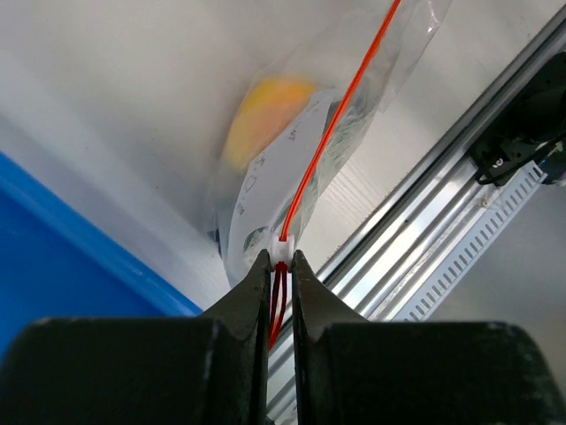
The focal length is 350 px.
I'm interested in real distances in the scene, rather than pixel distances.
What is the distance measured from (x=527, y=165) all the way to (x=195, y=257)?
0.450m

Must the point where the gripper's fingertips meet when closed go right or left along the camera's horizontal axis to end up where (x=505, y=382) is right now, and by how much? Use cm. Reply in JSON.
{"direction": "right", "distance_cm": 2.2}

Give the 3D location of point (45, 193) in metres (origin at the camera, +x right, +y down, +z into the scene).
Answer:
(-0.157, -0.014, 0.224)

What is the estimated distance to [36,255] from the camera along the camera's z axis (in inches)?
12.81

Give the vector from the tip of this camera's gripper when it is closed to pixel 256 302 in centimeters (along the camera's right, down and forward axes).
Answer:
(-0.6, 0.5, -5.9)

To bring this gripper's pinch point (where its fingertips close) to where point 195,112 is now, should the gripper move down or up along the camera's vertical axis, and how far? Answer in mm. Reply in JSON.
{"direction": "up", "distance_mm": 124}

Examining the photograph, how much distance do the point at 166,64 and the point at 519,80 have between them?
1.455 feet

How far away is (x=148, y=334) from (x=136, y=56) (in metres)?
0.375

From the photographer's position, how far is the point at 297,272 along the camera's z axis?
0.116 m

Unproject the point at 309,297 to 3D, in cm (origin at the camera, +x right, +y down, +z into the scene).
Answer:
(0.6, 2.2, 9.3)

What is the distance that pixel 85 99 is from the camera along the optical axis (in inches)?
13.04

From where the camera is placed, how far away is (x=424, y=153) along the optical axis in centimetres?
43.0

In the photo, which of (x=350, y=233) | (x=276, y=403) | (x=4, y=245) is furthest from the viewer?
(x=350, y=233)

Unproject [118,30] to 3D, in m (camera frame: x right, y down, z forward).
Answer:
(-0.164, -0.181, 0.335)

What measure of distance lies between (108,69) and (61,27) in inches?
2.08

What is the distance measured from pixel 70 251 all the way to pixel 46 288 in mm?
41

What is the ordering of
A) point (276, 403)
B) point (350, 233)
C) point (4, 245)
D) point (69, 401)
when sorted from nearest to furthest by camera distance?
point (69, 401) → point (276, 403) → point (4, 245) → point (350, 233)

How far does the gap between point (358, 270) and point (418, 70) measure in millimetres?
255

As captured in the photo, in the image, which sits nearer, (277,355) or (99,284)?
(277,355)

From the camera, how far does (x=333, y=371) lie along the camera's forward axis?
0.032 metres

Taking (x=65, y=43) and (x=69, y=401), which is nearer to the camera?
(x=69, y=401)

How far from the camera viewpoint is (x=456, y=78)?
435mm

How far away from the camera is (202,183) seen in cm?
36.4

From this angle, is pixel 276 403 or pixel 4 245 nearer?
pixel 276 403

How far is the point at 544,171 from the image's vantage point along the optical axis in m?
0.474

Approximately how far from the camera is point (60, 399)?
0.030 metres

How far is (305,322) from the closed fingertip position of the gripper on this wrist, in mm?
75
